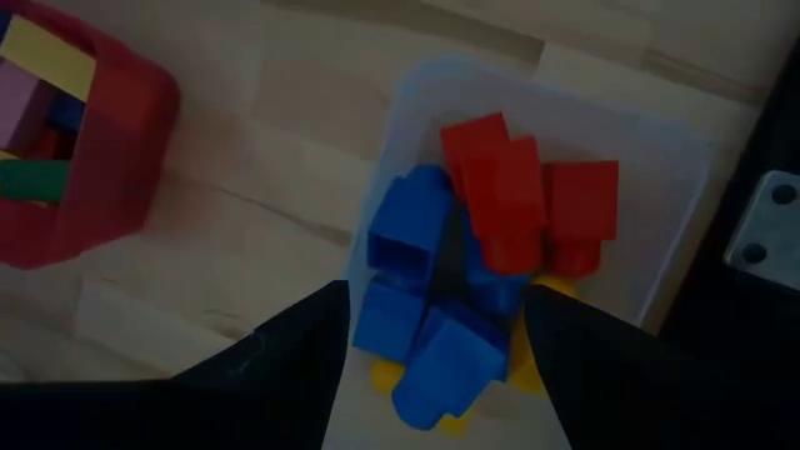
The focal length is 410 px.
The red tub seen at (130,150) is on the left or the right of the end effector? Left.
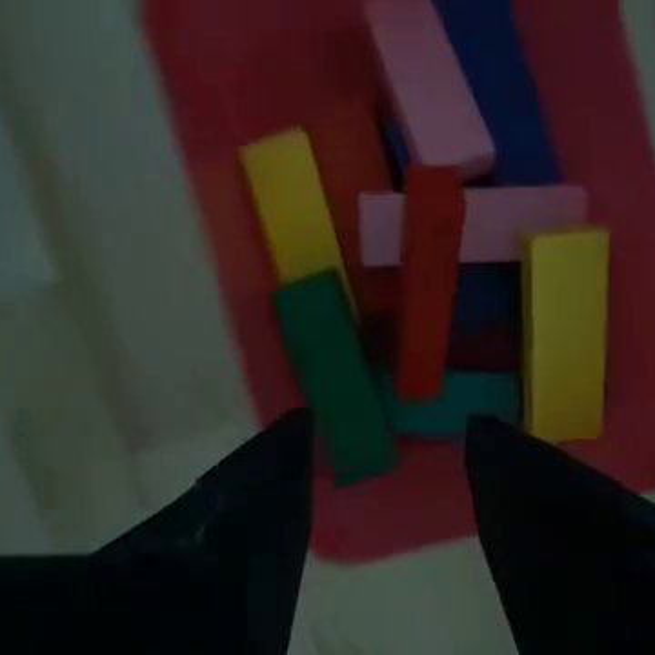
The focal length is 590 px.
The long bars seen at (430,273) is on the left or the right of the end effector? Right.
